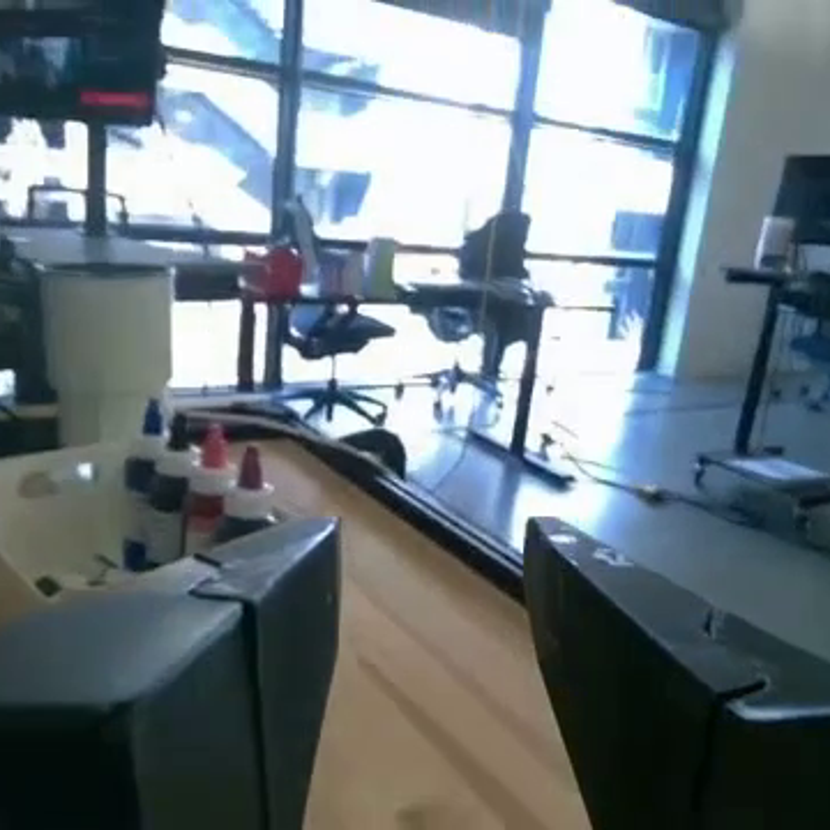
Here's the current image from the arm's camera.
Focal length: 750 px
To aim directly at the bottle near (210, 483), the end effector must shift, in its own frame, down.
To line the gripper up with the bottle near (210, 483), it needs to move 10.9 centimeters to the left.
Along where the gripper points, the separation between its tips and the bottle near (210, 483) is 31.8 centimeters.
